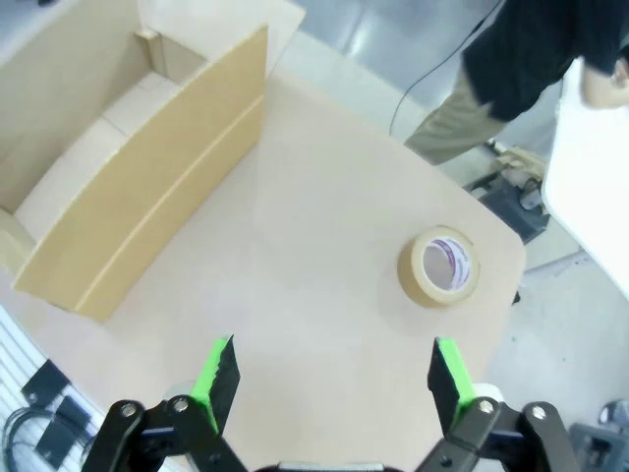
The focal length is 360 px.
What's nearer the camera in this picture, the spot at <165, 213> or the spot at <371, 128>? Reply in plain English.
The spot at <165, 213>, I think.
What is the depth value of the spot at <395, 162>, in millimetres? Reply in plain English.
Depth: 560 millimeters.
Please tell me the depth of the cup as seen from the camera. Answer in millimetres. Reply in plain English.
I can't tell, because I don't see any cup.
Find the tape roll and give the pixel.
<441, 266>
